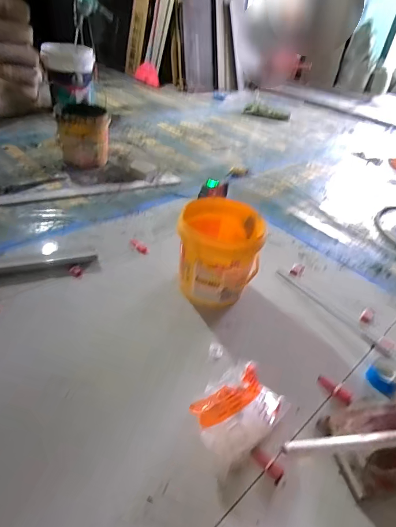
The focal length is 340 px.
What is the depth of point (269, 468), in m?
0.678
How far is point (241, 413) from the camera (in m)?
0.679
